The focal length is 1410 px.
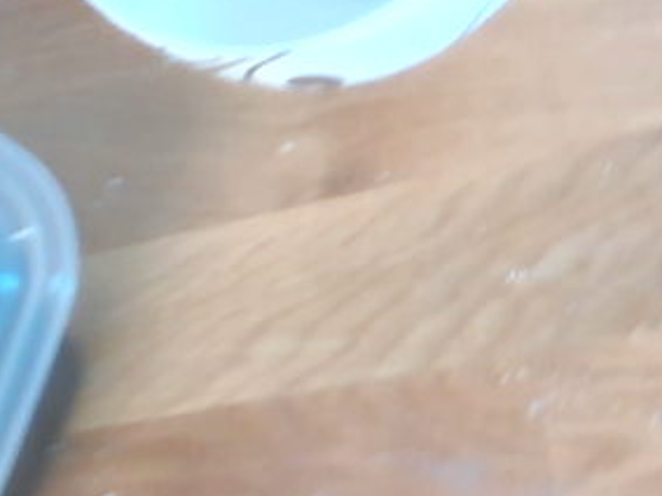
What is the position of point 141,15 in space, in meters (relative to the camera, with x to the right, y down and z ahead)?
(-0.043, -0.053, 0.325)

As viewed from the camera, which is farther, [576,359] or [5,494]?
[5,494]

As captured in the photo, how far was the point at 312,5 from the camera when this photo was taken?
372 millimetres

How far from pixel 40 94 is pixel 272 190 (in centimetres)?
8.2

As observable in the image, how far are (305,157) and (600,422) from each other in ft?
0.342

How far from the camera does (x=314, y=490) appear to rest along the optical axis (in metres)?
0.353

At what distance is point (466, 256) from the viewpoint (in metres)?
0.348

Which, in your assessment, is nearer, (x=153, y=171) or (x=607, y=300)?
(x=607, y=300)

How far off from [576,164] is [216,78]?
10.4cm

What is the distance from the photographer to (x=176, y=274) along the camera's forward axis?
0.380 meters

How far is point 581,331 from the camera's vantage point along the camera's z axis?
13.10 inches

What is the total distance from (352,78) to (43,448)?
14.1cm

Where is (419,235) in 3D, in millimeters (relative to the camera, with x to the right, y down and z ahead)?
(22, -3, 354)

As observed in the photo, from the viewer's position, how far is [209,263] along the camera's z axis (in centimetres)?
37.7

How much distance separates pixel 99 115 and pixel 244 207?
5.5 centimetres

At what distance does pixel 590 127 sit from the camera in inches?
13.45

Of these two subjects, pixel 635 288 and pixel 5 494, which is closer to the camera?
pixel 635 288

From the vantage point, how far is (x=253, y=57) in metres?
0.307

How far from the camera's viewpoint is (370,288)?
14.04 inches

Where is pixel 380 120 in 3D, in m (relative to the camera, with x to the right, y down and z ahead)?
(0.013, -0.033, 0.364)

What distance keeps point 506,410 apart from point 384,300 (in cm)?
4.2
